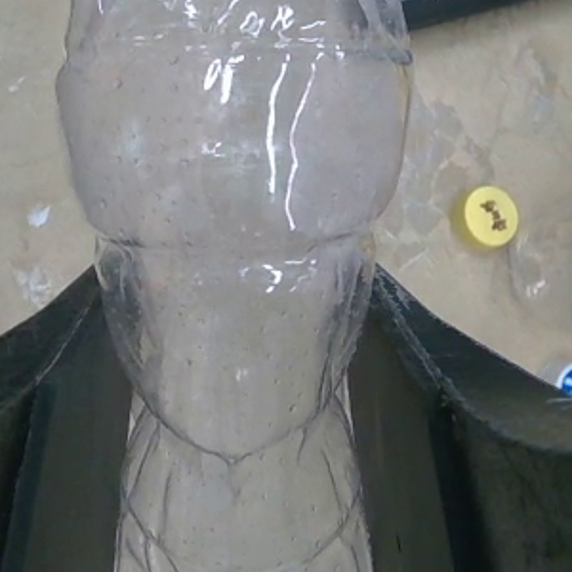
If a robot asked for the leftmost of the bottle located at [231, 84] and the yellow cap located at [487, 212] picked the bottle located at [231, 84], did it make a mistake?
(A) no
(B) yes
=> (A)
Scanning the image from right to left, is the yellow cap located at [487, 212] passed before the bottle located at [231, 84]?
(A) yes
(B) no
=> (A)
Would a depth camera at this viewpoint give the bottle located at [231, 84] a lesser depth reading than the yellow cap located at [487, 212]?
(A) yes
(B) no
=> (A)
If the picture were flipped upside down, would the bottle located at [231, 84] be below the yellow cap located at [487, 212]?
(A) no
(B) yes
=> (B)
